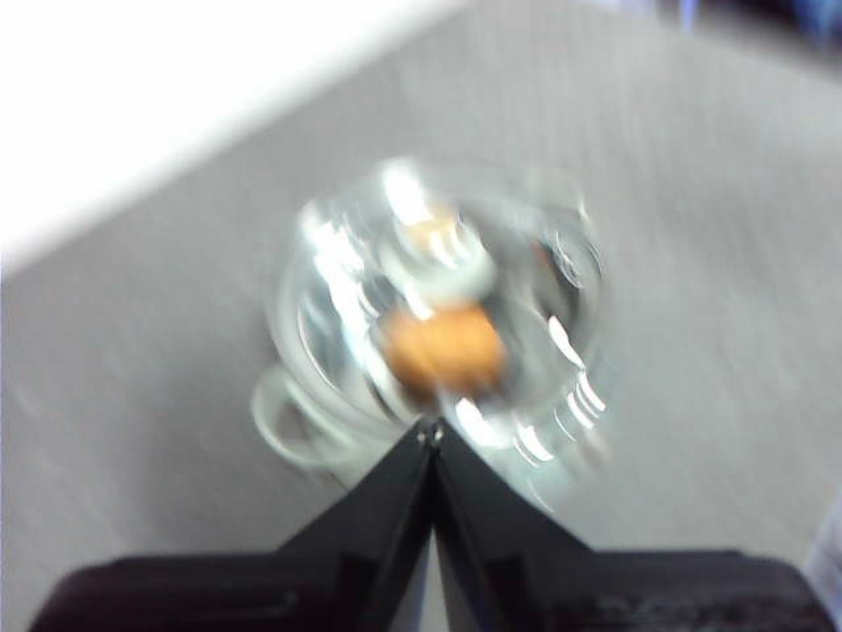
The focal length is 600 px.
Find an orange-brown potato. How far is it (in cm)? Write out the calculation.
Pixel: (441, 346)
Edges: (387, 361), (504, 345)
Span in the image = √((504 - 387)² + (361 - 345)²) = 118 px
Physical span ≈ 9.2 cm
Distance = focal length × physical span / span in the image = 600 × 9.2 / 118 = 46.8 cm
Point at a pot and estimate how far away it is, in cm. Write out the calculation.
Pixel: (433, 316)
Edges: (267, 321), (604, 321)
Span in the image = 604 - 267 = 337 px
Physical span ≈ 22.9 cm
Distance = focal length × physical span / span in the image = 600 × 22.9 / 337 = 40.8 cm
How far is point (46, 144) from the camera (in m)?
0.641
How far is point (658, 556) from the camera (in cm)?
5.7
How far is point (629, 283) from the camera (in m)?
0.589
